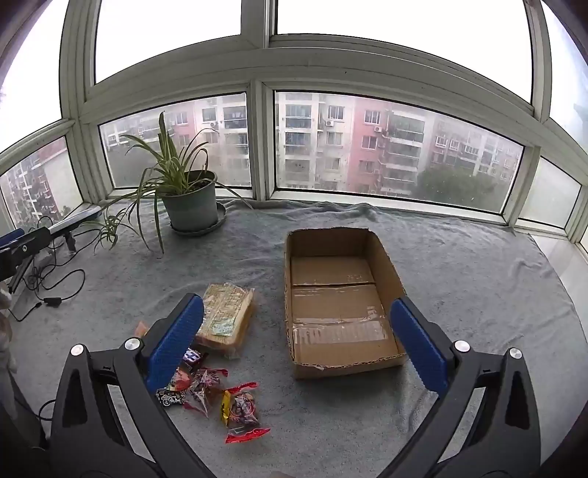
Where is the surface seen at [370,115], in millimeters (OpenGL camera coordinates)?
(191, 297, -500)

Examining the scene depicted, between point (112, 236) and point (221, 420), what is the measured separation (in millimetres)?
566

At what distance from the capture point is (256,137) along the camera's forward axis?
508 mm

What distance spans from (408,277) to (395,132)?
37.3cm

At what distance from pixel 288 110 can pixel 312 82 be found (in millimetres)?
104

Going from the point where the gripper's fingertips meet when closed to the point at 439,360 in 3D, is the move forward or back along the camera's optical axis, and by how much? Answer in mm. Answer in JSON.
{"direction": "back", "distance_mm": 68}

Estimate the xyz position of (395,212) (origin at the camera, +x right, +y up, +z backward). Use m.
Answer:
(0.286, 0.056, -0.597)

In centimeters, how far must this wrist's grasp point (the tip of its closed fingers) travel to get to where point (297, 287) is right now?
26.1

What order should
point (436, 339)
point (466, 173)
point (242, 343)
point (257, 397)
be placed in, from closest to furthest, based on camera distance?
point (436, 339), point (257, 397), point (242, 343), point (466, 173)

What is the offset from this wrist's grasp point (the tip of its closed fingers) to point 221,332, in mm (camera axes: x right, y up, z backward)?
(-102, -101, -149)

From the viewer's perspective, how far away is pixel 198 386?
0.213 m

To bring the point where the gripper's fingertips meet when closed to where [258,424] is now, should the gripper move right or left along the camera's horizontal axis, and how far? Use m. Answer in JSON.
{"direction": "left", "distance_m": 0.042}

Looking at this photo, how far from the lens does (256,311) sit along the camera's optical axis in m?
0.346

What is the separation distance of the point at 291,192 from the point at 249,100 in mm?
281

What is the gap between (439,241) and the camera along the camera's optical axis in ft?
1.627

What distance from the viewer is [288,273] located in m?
0.361

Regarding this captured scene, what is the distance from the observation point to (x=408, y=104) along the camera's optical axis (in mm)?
459

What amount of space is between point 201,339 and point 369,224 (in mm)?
456

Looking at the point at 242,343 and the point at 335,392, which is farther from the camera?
the point at 242,343

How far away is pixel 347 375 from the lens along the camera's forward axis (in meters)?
0.258

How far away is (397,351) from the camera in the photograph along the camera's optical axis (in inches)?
10.85

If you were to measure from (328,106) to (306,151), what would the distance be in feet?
0.450

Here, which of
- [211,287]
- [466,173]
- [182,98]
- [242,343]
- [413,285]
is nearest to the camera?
[242,343]

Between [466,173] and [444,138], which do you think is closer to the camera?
[444,138]

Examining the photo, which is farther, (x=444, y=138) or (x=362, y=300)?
(x=444, y=138)

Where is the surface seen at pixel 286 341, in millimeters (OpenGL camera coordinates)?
(-13, -160, -305)

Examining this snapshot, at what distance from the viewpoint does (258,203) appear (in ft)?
1.992
